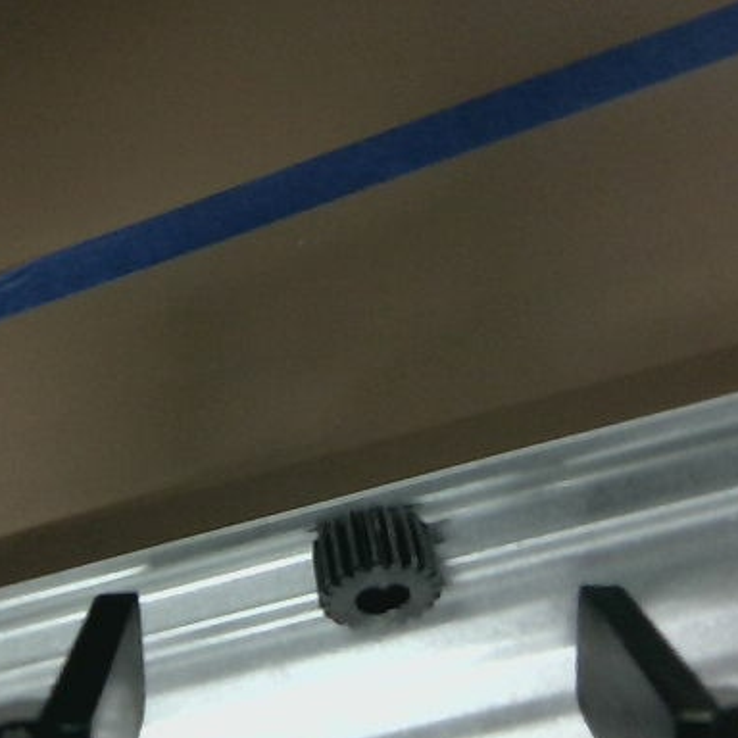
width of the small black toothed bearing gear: 2.1 centimeters
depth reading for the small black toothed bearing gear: 14.9 centimeters
